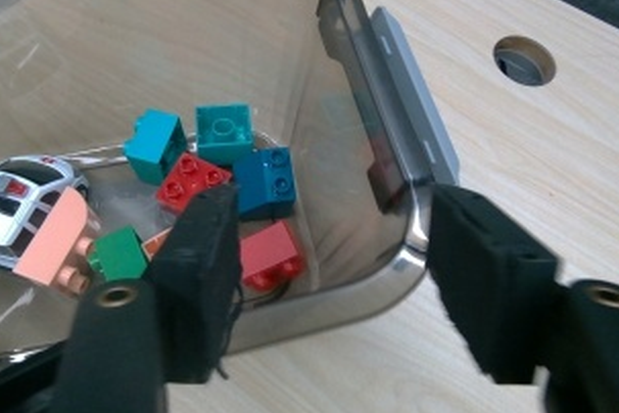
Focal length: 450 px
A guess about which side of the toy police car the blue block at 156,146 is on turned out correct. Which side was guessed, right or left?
Right
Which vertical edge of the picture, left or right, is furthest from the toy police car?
Right
